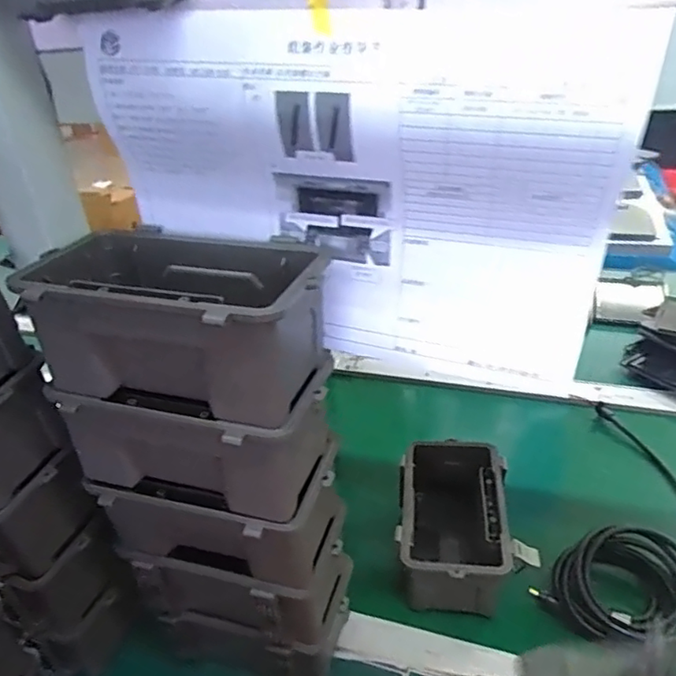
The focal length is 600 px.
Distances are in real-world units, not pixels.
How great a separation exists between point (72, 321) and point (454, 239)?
0.227 m

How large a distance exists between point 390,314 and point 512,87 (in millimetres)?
150

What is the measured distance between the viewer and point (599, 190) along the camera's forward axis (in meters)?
0.308

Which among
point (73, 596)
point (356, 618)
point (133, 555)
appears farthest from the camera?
point (356, 618)

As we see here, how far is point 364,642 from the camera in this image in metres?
0.541

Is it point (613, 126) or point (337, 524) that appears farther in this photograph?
point (337, 524)

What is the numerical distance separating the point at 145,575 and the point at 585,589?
15.51 inches

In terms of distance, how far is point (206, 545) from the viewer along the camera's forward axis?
0.450 meters

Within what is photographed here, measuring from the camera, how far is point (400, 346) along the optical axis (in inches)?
15.60

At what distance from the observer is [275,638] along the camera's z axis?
441mm

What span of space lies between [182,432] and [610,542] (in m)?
0.431

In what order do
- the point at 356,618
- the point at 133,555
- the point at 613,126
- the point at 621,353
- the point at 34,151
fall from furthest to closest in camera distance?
the point at 621,353, the point at 356,618, the point at 133,555, the point at 34,151, the point at 613,126

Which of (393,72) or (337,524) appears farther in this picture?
(337,524)

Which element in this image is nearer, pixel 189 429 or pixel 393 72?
pixel 393 72

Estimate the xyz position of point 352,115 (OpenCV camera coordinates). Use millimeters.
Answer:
(7, -115, 321)

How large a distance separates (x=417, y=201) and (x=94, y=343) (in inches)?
8.24

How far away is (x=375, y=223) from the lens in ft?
1.211

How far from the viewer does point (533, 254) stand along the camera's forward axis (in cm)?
34.9

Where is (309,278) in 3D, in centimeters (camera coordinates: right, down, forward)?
(-1.6, -3.2, 33.4)

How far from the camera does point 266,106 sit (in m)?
0.335

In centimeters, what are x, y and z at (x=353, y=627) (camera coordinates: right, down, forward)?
(1.5, 27.5, 54.9)

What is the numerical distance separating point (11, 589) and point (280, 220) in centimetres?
34.7

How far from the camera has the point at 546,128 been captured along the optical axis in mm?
293
